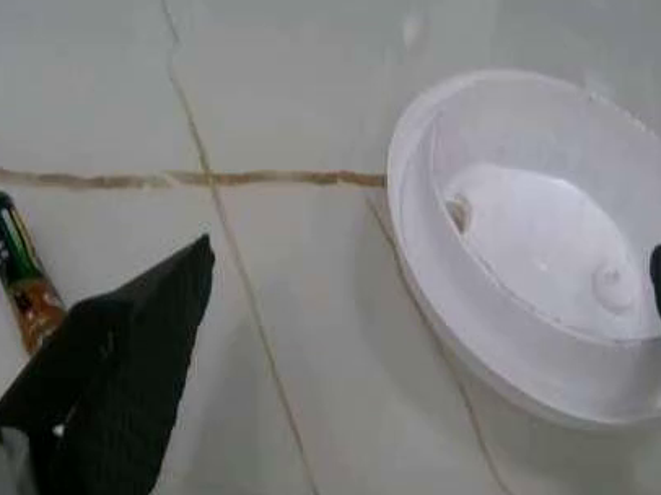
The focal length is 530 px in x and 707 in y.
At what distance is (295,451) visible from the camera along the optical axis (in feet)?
0.383

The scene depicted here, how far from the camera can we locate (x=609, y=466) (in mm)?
115

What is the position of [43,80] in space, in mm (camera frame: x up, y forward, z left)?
(44, 195, 101)

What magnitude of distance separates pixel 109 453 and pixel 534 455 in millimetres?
88

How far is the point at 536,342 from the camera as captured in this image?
0.365ft

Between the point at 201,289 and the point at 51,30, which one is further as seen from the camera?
the point at 51,30

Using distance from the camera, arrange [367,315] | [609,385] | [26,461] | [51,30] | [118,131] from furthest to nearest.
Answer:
1. [51,30]
2. [118,131]
3. [367,315]
4. [609,385]
5. [26,461]

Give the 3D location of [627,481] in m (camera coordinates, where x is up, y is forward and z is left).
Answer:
(-0.040, 0.113, -0.067)

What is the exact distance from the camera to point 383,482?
11.3 centimetres

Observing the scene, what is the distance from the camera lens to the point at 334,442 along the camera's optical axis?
11.8 centimetres

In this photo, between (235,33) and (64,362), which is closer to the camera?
(64,362)

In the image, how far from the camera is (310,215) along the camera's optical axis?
159 millimetres

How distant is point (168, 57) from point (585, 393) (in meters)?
0.171

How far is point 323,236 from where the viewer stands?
15.5 centimetres

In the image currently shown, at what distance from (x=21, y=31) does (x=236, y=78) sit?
0.286 ft

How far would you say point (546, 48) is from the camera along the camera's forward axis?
0.225 m
